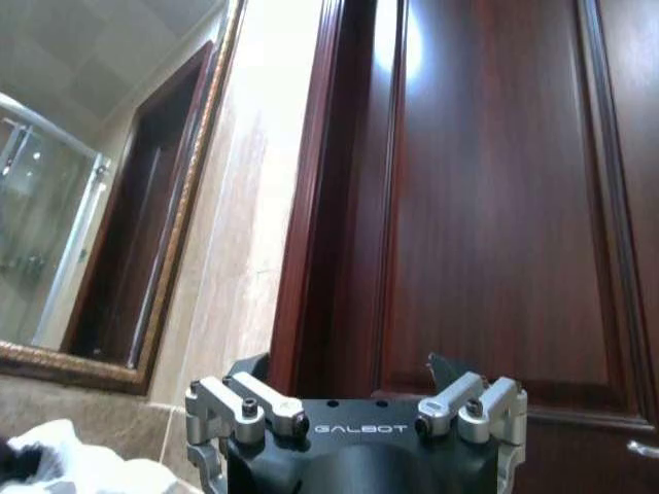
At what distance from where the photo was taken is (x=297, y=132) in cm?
96.3

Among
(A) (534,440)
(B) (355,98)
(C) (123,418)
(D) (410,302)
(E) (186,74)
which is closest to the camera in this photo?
(A) (534,440)

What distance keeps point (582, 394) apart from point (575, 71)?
44.1cm

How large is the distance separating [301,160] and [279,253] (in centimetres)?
18.8

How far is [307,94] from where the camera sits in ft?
3.249

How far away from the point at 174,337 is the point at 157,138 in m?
0.624

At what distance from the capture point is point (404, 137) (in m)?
0.833

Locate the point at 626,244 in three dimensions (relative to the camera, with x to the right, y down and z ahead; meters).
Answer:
(0.442, -0.008, 0.495)

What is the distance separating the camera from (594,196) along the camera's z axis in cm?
54.0

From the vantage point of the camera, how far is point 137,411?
2.733 feet

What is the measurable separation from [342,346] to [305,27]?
31.54 inches

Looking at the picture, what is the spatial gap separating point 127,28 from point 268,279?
2.803 feet

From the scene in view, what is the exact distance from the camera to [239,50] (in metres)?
1.148

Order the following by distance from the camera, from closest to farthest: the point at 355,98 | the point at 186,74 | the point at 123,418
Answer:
1. the point at 123,418
2. the point at 355,98
3. the point at 186,74

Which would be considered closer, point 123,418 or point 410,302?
point 410,302

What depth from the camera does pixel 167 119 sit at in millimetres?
1218

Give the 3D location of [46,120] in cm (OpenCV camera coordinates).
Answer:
(-79.6, -27.4, 93.2)

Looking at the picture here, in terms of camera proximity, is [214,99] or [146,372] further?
[214,99]

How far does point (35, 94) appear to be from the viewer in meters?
0.925

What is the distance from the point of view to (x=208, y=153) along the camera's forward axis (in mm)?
1059

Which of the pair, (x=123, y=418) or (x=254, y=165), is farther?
(x=254, y=165)

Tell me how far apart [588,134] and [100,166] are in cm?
131.5

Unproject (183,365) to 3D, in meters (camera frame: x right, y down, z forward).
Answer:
(-0.423, 0.246, 0.954)
